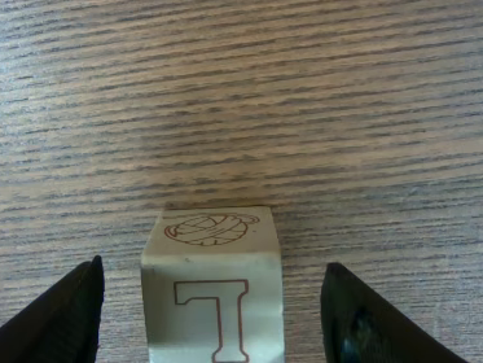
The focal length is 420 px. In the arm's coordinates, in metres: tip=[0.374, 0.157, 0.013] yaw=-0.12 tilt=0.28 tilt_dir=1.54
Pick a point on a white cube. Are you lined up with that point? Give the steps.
White cube: pixel (211, 261)
Where the gripper would land: (211, 282)
Gap right in the picture ≈ 0.001 m
Gap up in the picture ≈ 0.009 m
Picture right, in the arm's axes = (cos(yaw), sin(yaw)) = (cos(-0.12), sin(-0.12)) = (0.993, -0.120)
Picture up, in the arm's axes = (-sin(yaw), cos(yaw)) = (0.120, 0.993)
Move = gap right × picture right + gap up × picture up = 0.001 × (0.993, -0.120) + 0.009 × (0.120, 0.993) = (0.002, 0.009) m
Goal = tip + move = (0.374, 0.157) + (0.002, 0.009) = (0.376, 0.166) m
Distance to move = √(0.002² + 0.009²) = 0.009 m
Lined up (within 0.02 m)? 0.009 < 0.02, so yes
